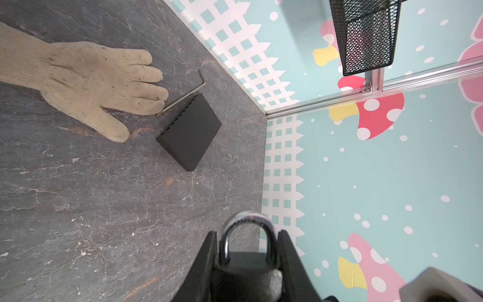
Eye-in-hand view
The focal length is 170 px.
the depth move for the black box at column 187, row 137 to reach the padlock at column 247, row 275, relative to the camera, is closer
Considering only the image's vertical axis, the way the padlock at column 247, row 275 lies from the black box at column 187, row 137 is down.
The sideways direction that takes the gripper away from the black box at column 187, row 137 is right.
